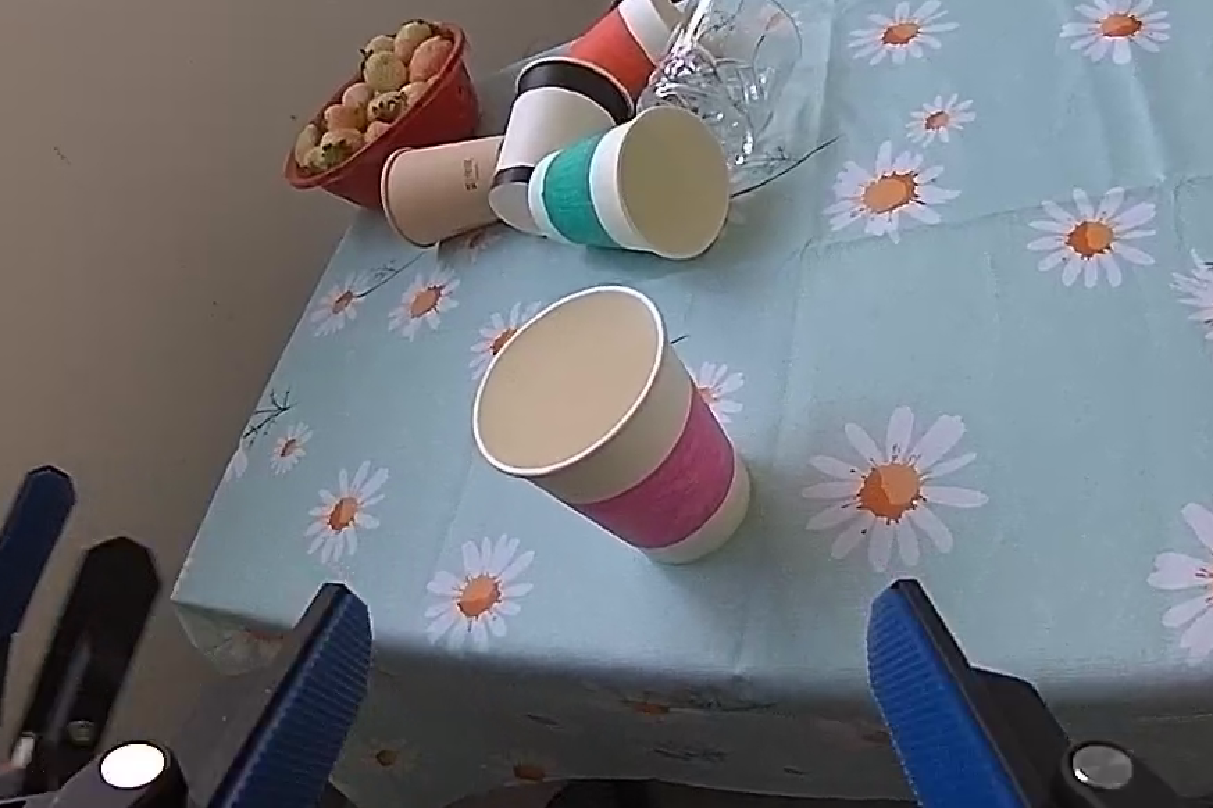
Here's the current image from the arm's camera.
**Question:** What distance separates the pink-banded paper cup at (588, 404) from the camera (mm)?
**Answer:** Relative to the camera, the pink-banded paper cup at (588, 404) sits at a depth of 306 millimetres.

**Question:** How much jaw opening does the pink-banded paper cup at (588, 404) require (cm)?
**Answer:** Measured across, the pink-banded paper cup at (588, 404) comes to 6.1 centimetres.

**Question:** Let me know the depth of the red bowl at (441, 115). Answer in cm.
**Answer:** The distance between the lens and the red bowl at (441, 115) is 61.7 centimetres.

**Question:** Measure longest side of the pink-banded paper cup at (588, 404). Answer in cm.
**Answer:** The true length of the pink-banded paper cup at (588, 404), not its pixel size, is 10.4 centimetres.

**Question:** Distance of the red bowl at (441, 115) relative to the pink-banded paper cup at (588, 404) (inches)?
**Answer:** The estimated distance from the red bowl at (441, 115) to the pink-banded paper cup at (588, 404) is 15.6 inches.

